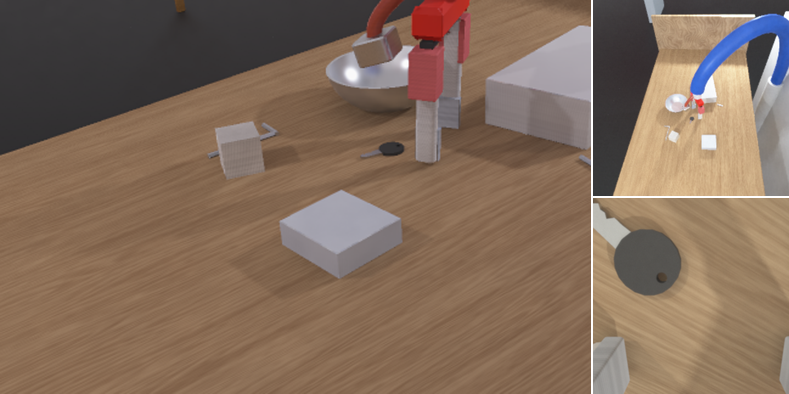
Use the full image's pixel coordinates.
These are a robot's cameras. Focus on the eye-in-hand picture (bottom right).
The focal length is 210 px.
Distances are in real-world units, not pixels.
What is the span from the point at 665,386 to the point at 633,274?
5.2 cm

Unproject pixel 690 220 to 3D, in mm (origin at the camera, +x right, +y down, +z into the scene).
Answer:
(0, -26, 74)

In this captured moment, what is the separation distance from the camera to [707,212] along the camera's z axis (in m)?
0.073

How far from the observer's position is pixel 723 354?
8.8cm

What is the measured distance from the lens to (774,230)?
73 millimetres

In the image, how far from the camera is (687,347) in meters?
0.088

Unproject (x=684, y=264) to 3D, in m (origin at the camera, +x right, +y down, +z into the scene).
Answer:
(-0.002, -0.012, 0.078)

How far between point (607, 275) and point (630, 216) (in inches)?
0.92

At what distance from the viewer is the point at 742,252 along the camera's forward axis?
0.076 metres

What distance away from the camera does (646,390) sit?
0.315 feet

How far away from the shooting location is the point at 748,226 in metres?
0.073

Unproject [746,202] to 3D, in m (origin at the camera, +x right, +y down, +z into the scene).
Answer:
(0.019, -0.032, 0.071)

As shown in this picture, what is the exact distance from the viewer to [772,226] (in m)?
0.072

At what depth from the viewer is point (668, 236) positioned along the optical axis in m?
0.076
